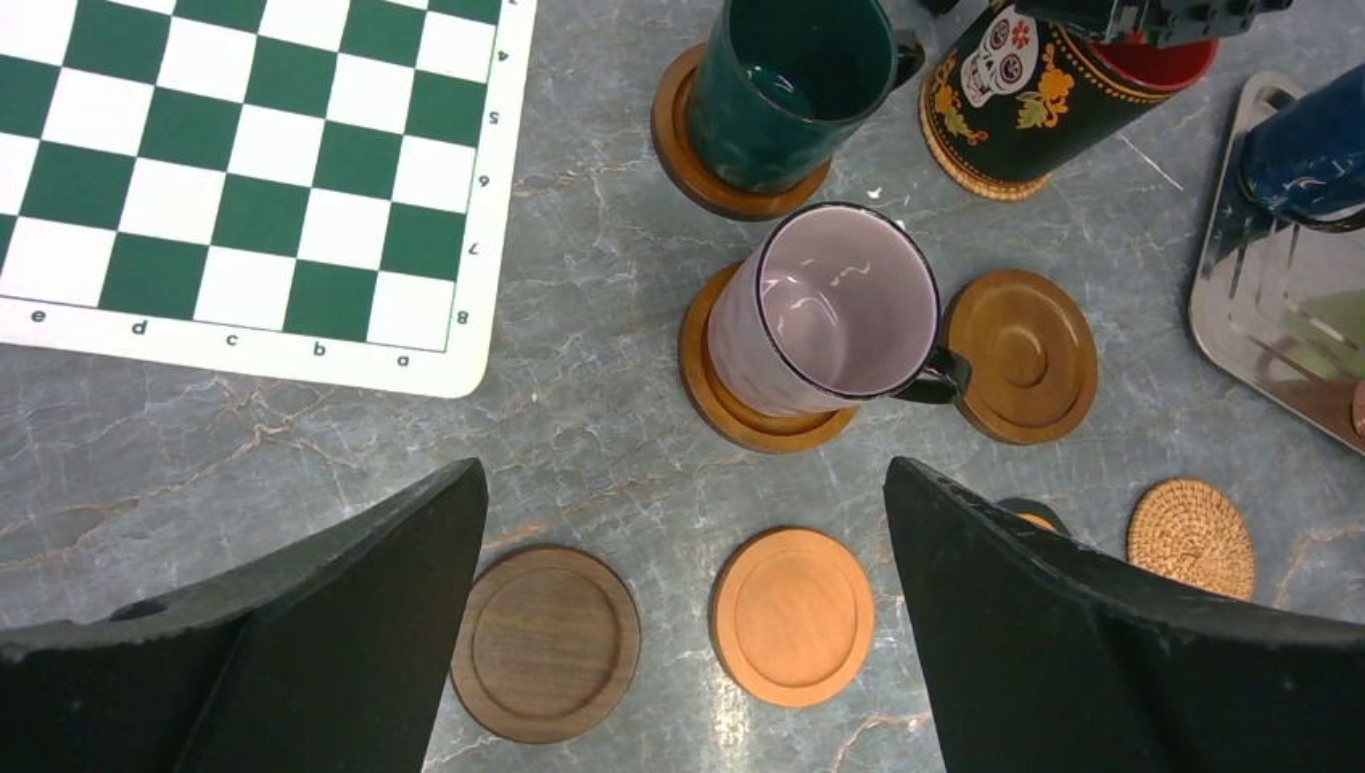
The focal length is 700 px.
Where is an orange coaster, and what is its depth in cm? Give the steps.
Location: (794, 612)
Edges: (792, 529), (792, 706)
Size in pixels = 706 - 529 = 177 px
Actual size ≈ 8.9 cm
Distance = focal length * actual size / size in pixels = 700 * 8.9 / 177 = 35.2 cm
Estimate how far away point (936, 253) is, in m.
0.433
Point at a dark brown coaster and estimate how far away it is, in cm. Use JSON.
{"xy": [741, 205], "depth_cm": 39.0}
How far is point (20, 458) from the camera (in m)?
0.290
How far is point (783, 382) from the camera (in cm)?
30.6
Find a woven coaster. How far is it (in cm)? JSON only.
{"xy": [1187, 530], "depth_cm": 44.2}
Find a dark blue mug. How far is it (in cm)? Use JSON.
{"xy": [1301, 173], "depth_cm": 48.2}
